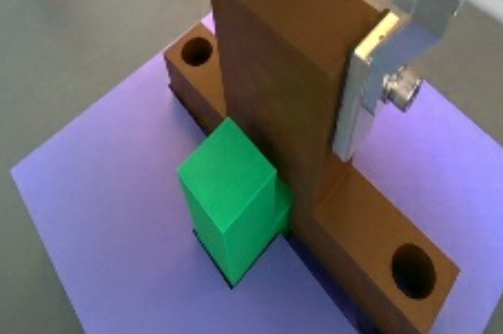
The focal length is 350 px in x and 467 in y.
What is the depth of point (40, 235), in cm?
18.8
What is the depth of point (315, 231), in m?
0.178
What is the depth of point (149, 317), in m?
0.171
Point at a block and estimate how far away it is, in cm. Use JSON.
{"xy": [229, 189], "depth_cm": 14.1}
